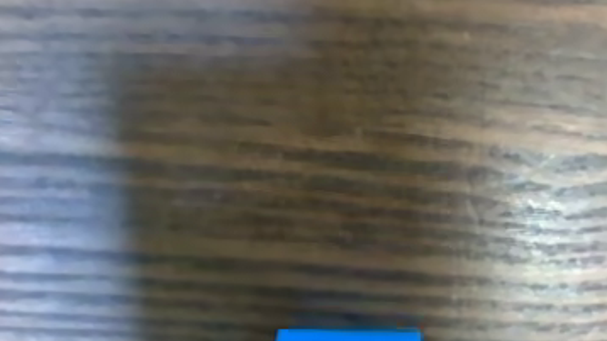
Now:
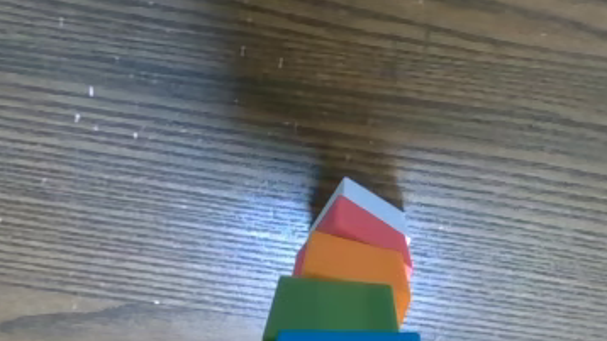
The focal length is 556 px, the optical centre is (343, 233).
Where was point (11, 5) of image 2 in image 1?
out of view
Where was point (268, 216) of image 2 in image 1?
out of view
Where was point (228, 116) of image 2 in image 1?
out of view
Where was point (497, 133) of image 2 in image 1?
out of view
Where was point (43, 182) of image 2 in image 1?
out of view
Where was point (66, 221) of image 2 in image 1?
out of view
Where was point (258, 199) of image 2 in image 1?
out of view
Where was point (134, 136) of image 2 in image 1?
out of view
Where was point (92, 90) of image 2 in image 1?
out of view
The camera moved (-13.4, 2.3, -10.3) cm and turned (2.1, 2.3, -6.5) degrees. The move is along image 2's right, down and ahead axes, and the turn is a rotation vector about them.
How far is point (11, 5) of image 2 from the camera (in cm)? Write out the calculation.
Same point in image 1: out of view, so can't triangulate
Depth by eye ~ 18.0 cm
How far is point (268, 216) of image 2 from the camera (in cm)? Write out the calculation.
Same point in image 1: out of view, so can't triangulate
Depth by eye ~ 20.3 cm
